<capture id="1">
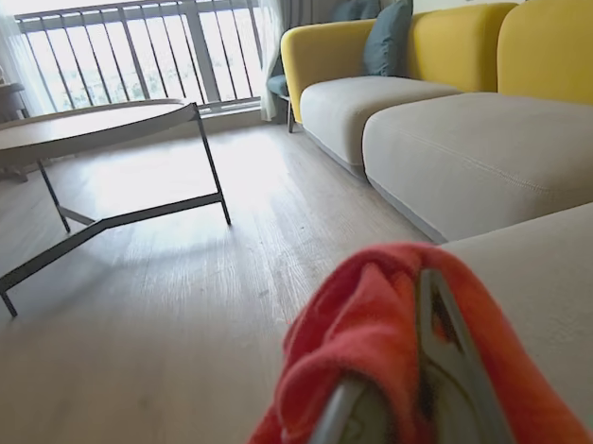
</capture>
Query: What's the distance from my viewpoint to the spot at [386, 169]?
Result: approx. 1.49m
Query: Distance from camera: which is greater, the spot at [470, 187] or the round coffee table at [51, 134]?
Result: the round coffee table at [51, 134]
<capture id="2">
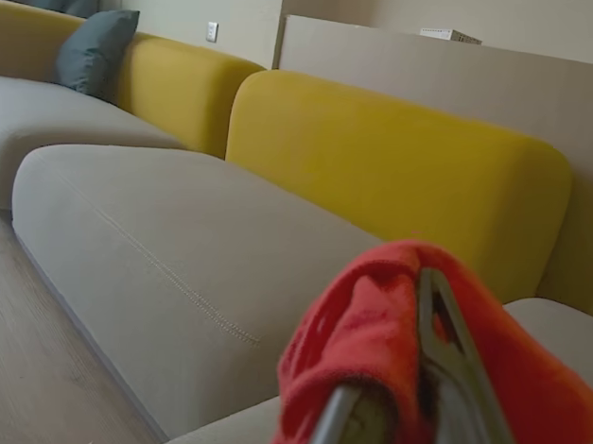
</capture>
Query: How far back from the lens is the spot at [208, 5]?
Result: approx. 2.23m
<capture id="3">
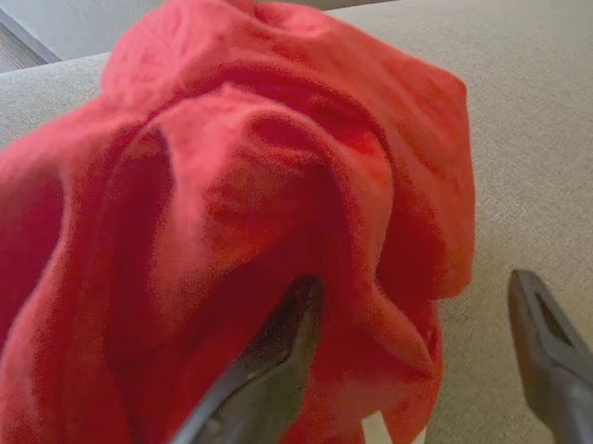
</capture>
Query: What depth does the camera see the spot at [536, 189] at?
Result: approx. 0.24m
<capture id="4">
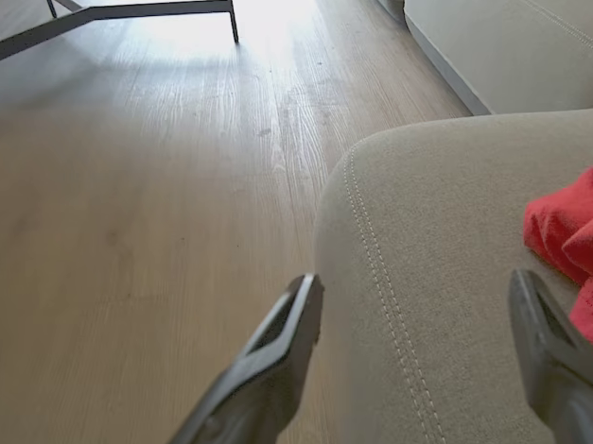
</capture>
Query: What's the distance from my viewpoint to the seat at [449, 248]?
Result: approx. 0.28m
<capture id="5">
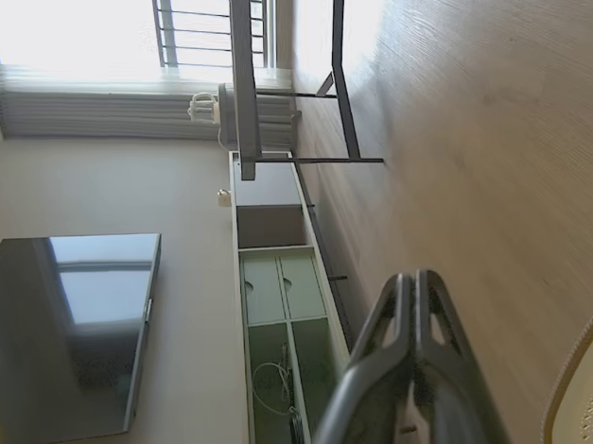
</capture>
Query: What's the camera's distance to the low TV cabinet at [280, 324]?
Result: approx. 1.76m
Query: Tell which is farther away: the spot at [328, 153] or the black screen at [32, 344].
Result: the spot at [328, 153]
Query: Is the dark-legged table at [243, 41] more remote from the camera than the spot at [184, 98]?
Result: no
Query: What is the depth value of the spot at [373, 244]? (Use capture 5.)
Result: approx. 1.75m
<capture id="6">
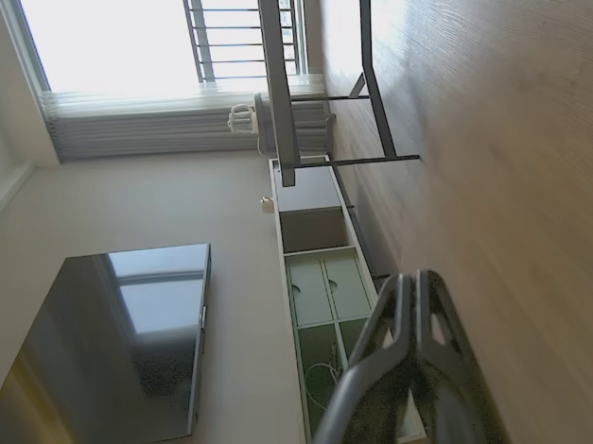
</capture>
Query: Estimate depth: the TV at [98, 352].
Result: approx. 2.12m
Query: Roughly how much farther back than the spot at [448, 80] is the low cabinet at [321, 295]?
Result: approx. 0.74m
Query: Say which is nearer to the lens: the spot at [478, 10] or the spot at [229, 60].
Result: the spot at [478, 10]
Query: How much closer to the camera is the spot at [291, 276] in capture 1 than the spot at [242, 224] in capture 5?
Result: 1.03m
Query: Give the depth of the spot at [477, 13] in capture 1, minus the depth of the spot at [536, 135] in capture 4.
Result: 1.39m
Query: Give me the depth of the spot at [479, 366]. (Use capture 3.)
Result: approx. 0.17m
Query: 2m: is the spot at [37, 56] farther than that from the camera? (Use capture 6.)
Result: yes
